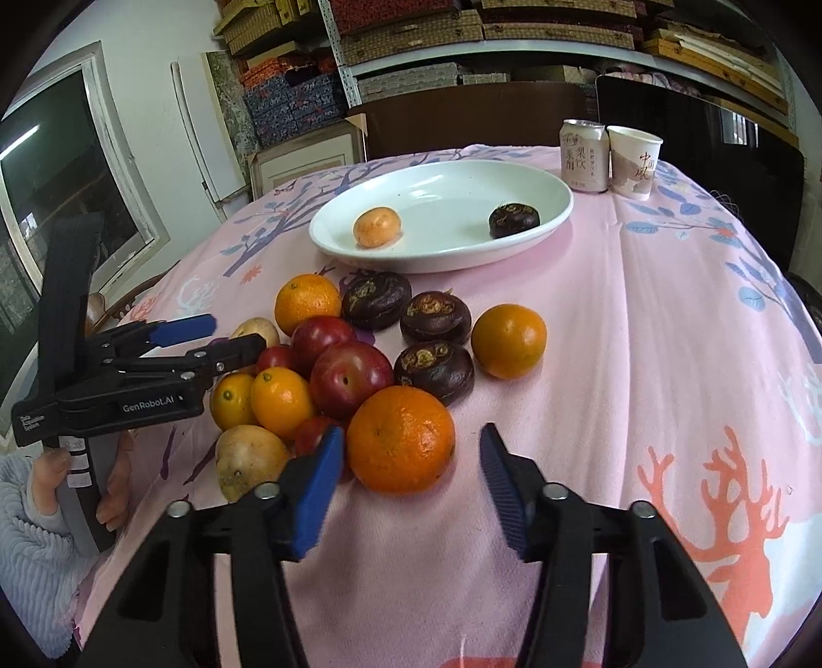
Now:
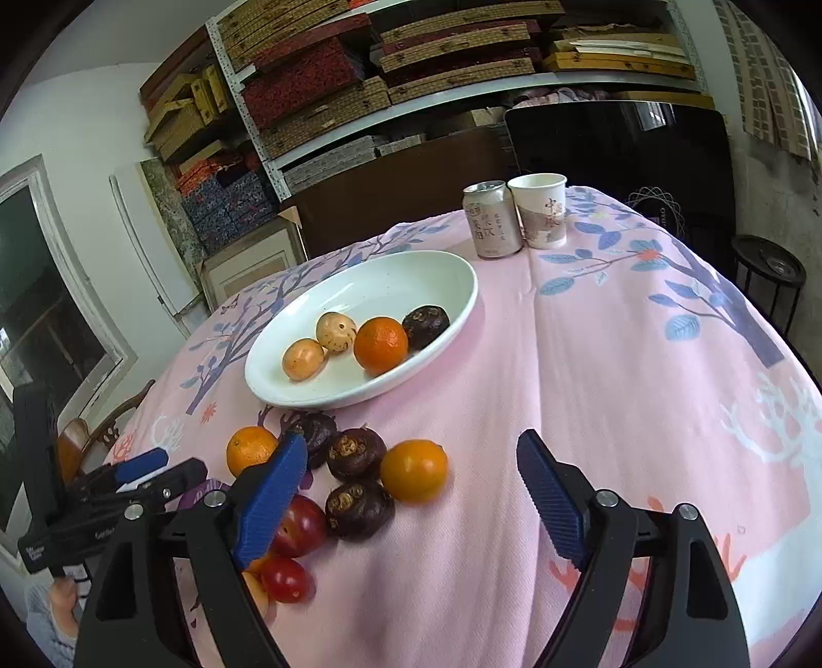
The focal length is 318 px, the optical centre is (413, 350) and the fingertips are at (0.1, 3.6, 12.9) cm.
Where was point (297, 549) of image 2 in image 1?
[356, 404]
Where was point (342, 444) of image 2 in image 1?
[424, 303]
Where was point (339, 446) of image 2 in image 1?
[420, 305]
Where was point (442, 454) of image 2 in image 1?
[543, 327]
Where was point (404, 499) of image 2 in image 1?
[492, 368]
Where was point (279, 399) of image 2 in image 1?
[350, 252]
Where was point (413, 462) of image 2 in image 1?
[514, 325]
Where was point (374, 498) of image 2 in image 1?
[460, 360]
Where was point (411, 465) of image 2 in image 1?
[512, 329]
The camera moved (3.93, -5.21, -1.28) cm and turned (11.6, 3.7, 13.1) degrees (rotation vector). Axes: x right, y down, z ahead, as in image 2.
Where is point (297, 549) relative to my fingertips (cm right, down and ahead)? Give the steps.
Same point in image 1: (356, 404)
Lens distortion: too large to triangulate
Depth ≈ 14.4 cm
Right of the camera ≈ -6.5 cm
Down from the camera ≈ 11.1 cm
Offset = (right, down, depth) − fingertips = (-6.5, 11.1, 14.4) − (0.1, 3.6, 12.9) = (-6.6, 7.5, 1.5) cm
If I closed now, would that point be between the fingertips? no
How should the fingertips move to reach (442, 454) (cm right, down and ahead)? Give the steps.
Same point in image 1: (543, 327)
Lens distortion: too large to triangulate
Depth ≈ 16.7 cm
Right of the camera ≈ 1.6 cm
Down from the camera ≈ 5.7 cm
Offset = (right, down, depth) − fingertips = (1.6, 5.7, 16.7) − (0.1, 3.6, 12.9) = (1.5, 2.1, 3.8) cm
If I closed now, would that point be between the fingertips? no
